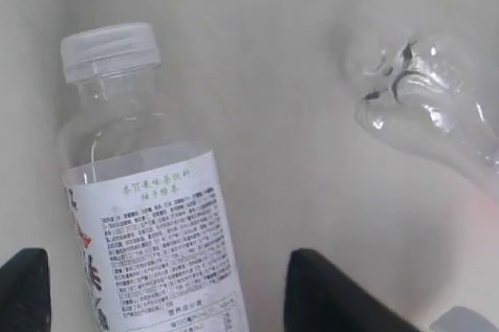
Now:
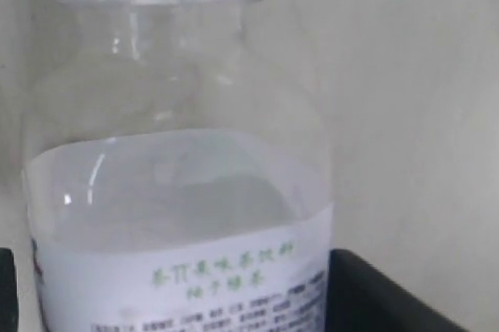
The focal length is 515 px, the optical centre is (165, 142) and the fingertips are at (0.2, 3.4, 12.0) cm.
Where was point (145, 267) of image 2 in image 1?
[119, 185]
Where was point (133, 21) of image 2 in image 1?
[102, 84]
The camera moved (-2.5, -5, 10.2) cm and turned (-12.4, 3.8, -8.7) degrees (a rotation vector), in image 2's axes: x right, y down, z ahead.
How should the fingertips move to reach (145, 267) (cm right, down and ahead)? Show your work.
Same point in image 1: (119, 185)
Lens distortion: small
Corrected for the turn = (119, 185) rotated by (12.4, -3.8, 8.7) degrees = (86, 63)
Parallax in y = 63 - 267 = -204 px
Pixels from centre = 63 - 142 = -79 px
Depth = (focal length * move down - pixels from centre * move ahead) / parallax = (515 * (-5) - (-79) * 10.2) / (-204) = (-2575 - (-805.8)) / (-204) = -1769.2 / (-204) = 8.7 cm
Right of the camera = (x - centre x) * depth / focal length = (145 - 165) * 8.7 / 515 = -0.3 cm
Down from the camera = (y - centre y) * depth / focal length = (267 - 142) * 8.7 / 515 = 2.1 cm
From the fingertips = (right, down, depth) - fingertips = (-0.3, 2.1, 8.7) - (0.2, 3.4, 12.0) = (-0.5, -1.3, -3.3) cm
Between the fingers? no
